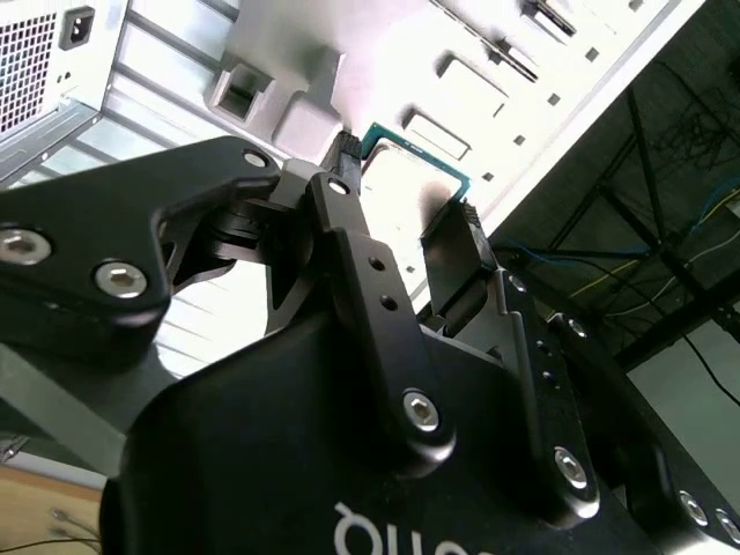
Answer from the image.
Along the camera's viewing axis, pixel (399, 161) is 14.5 centimetres out.
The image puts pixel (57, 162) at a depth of 38.8 centimetres.
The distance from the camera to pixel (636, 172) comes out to 128.5 centimetres.
